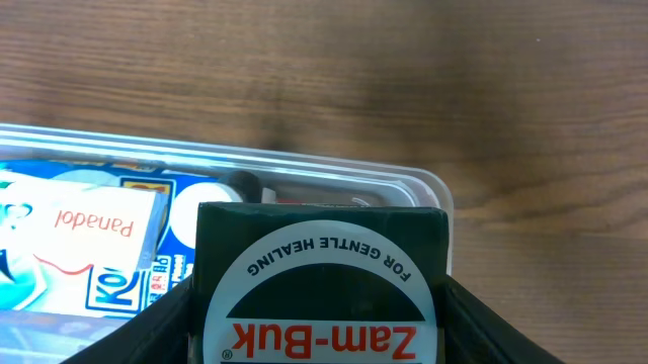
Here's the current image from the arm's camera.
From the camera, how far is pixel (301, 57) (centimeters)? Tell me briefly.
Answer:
I'd say 26.8 cm.
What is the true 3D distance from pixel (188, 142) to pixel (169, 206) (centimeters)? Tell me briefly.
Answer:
6.1 cm or so.
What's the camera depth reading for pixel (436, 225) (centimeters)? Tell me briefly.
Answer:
The camera is 7.8 cm from pixel (436, 225).
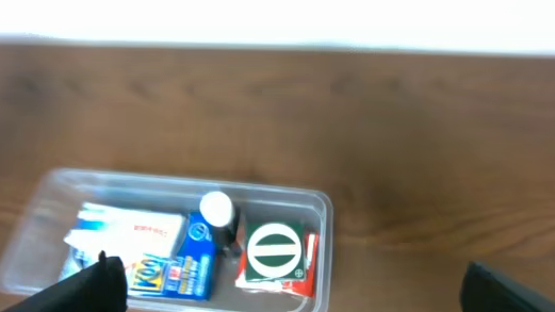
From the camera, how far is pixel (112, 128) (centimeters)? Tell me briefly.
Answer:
I'd say 57.5 cm.
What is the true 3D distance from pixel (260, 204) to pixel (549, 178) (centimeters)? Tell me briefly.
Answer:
41.8 cm or so.
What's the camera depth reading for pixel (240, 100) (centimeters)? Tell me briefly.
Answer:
The camera is 59.0 cm from pixel (240, 100).
